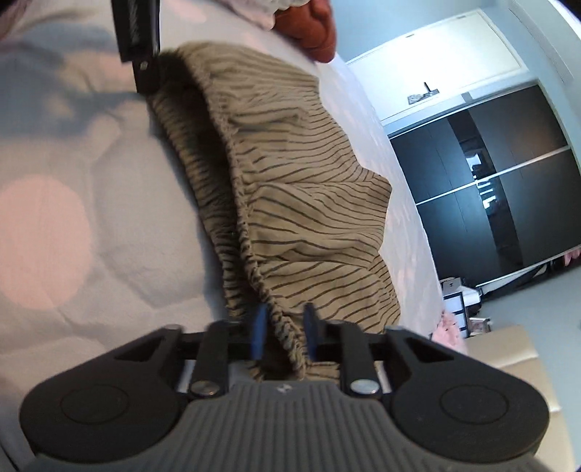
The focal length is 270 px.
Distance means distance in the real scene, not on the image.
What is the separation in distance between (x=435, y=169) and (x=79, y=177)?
264.9 cm

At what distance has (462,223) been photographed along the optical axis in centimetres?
212.0

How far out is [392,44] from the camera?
6.908 feet

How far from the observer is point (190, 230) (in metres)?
0.196

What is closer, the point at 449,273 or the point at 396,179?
the point at 396,179

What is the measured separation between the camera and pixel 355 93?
43.01 inches

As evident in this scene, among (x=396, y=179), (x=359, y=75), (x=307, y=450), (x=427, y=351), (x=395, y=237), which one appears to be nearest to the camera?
(x=307, y=450)

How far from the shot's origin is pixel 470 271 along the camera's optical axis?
211.4 centimetres

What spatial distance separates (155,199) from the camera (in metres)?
0.178

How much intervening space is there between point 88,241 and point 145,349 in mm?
99

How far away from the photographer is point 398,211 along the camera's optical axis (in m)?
0.946

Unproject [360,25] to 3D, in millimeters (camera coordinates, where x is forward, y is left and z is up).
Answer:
(1837, -667, 2019)

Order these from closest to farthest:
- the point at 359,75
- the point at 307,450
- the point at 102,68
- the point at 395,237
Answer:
the point at 307,450 → the point at 102,68 → the point at 395,237 → the point at 359,75

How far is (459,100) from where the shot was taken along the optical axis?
1.910 meters

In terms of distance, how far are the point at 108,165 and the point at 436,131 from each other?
270.7 centimetres

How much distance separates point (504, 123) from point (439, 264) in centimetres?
152.9

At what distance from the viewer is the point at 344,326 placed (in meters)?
0.092

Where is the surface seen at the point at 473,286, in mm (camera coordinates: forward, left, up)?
(2020, -1665, -373)

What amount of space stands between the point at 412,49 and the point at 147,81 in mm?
2959

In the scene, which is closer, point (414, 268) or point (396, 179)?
point (414, 268)

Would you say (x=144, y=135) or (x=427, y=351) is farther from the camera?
(x=144, y=135)

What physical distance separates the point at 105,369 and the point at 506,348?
5.804 ft

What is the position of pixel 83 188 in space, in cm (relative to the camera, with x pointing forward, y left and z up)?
(13.3, 12.8, 3.5)
